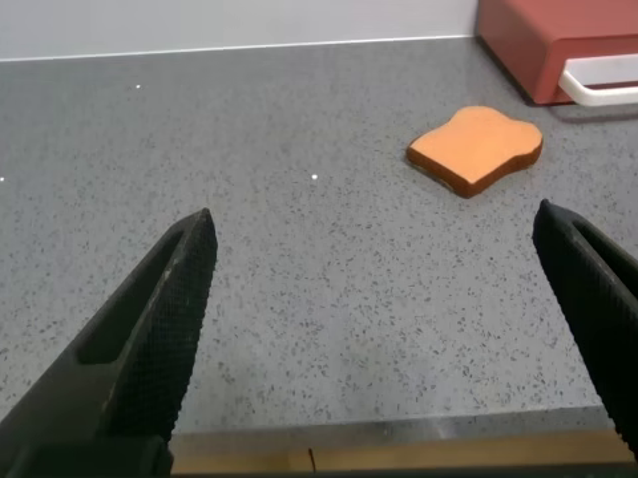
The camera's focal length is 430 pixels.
Q1. Distance of the spot at pixel 201,53 from the lens?
A: 157 cm
B: 72 cm
C: 33 cm
D: 15 cm
A1. B

Q2. is the spot at pixel 362,154 more distant from the lens than the spot at pixel 265,302
A: Yes
B: No
A2. A

Q3. At what distance from the camera does the spot at pixel 92,393 appear?
A: 8 cm
B: 5 cm
C: 3 cm
A3. A

Q4. In this picture, how far from the camera is the spot at pixel 354,260?
A: 161 cm
B: 18 cm
C: 38 cm
D: 78 cm
A4. C

Q5. The spot at pixel 431,385 closer than 60 cm to the lens?
A: No
B: Yes
A5. B

Q6. Depth estimate for the spot at pixel 215,157, please.
A: 50 cm
B: 12 cm
C: 25 cm
A6. A

